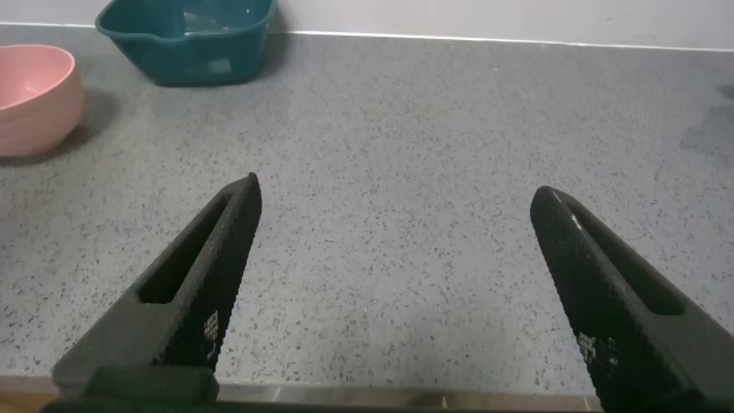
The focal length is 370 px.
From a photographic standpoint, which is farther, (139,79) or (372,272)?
(139,79)

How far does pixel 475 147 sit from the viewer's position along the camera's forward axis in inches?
16.42

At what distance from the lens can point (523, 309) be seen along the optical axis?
282mm

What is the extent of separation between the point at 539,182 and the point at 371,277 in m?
0.206

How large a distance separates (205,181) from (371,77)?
277 mm

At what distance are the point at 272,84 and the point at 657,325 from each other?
51.4 cm

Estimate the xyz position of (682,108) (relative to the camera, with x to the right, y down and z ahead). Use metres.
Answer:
(0.413, -0.132, 0.477)

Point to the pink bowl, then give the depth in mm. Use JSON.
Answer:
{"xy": [34, 98], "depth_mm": 345}

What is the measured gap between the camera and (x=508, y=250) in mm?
320

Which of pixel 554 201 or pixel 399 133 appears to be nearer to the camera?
pixel 554 201

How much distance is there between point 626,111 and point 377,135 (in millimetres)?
324

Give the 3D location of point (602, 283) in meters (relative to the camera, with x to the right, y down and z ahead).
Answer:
(0.055, 0.017, 0.084)

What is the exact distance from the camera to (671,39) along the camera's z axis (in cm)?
57.5

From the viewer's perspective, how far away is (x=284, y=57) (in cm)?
56.6

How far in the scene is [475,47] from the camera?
0.598 meters

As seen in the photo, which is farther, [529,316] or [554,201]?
[529,316]

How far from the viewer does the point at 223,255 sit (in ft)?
0.302

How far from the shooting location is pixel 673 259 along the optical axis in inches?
12.36
